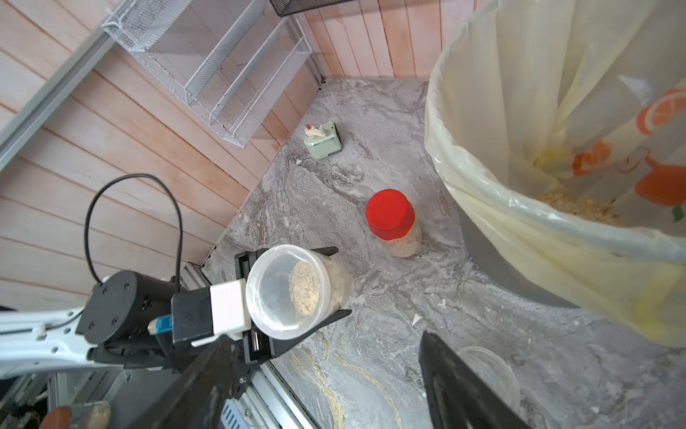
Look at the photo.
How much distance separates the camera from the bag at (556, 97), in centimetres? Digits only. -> 27.2
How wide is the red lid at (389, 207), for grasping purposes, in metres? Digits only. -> 0.068
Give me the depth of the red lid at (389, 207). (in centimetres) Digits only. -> 35.7
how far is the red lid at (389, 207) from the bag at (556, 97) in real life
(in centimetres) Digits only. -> 22.2
